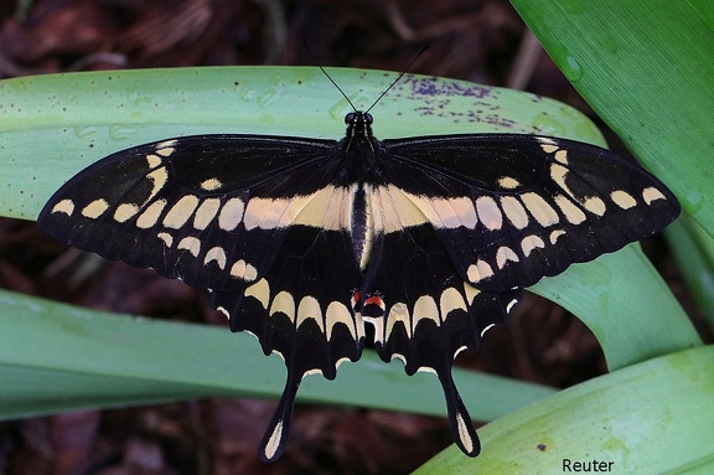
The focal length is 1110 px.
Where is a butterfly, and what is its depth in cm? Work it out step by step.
Location: (361, 237)
Edges: (48, 232), (678, 212)
Span in pixels = √((678 - 48)² + (232 - 212)²) = 630 px
Real span ≈ 11.8 cm
Depth = focal length · real span / span in pixels = 1110 · 11.8 / 630 = 20.8 cm
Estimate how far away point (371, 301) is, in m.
0.209
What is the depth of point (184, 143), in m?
0.199
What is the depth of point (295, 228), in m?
0.216
